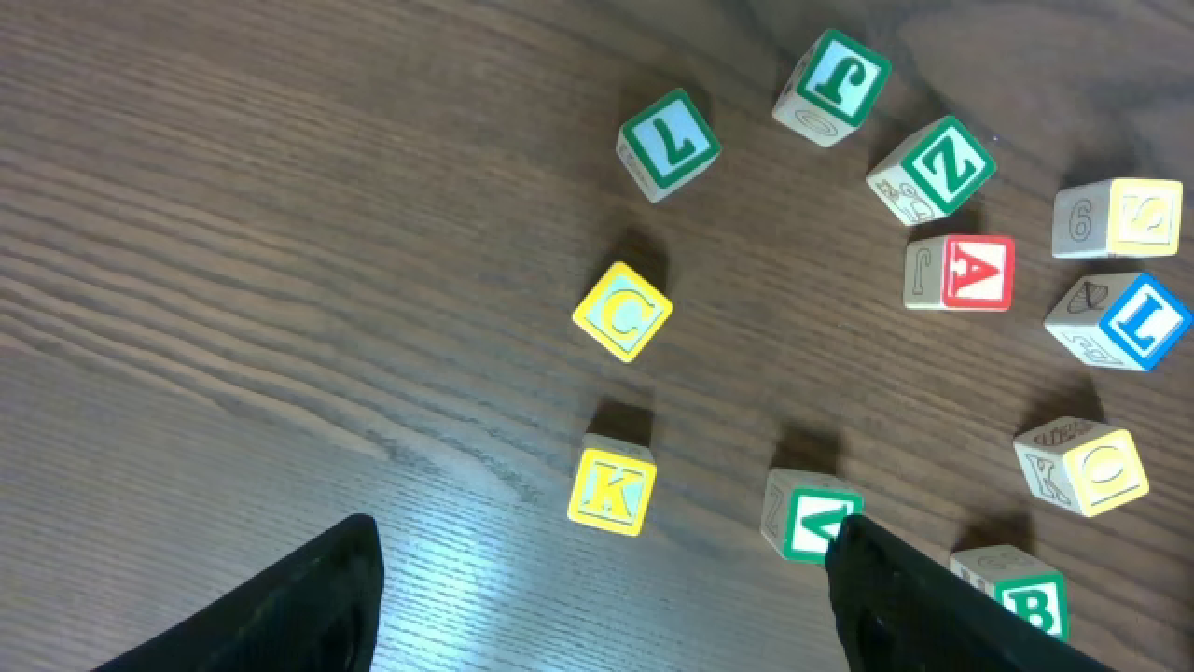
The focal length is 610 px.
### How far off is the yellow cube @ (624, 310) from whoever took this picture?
about 23.9 centimetres

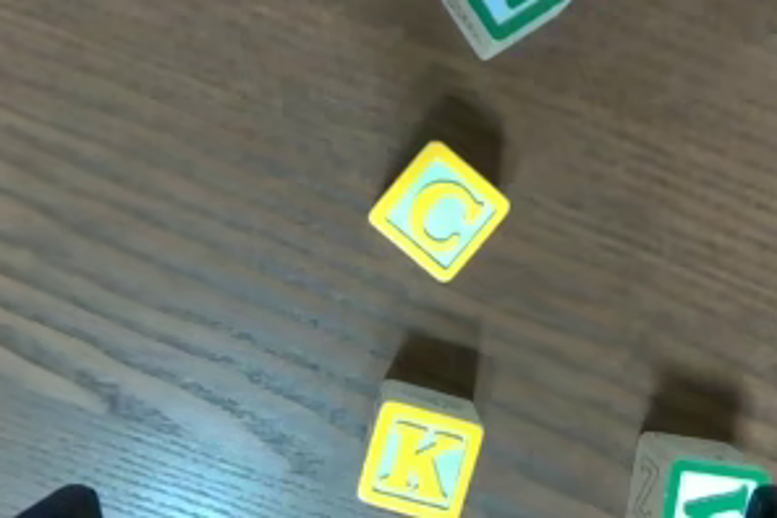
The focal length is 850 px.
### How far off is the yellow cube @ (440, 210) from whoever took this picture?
about 24.0 centimetres

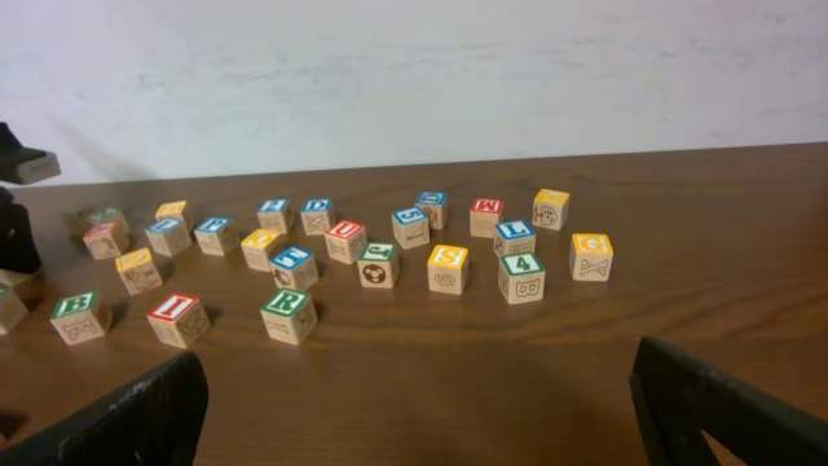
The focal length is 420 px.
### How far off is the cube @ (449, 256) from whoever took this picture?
about 36.2 centimetres

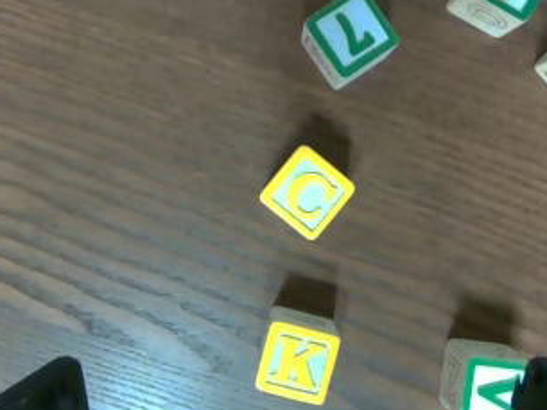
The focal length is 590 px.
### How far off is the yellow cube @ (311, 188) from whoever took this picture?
about 24.4 centimetres

